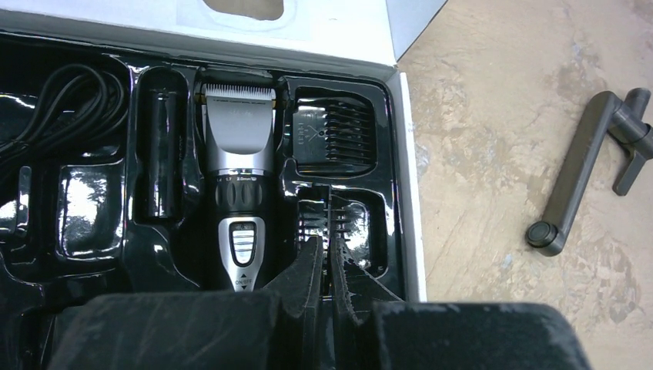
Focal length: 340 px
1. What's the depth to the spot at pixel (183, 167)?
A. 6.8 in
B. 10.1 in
A
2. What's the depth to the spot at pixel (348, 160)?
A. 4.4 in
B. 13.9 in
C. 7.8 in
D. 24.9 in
C
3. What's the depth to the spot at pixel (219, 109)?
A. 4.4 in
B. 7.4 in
B
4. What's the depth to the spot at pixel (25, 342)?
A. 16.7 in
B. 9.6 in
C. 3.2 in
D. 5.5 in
D
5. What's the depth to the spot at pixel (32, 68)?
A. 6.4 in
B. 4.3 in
A
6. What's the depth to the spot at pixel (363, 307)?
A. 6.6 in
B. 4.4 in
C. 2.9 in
C
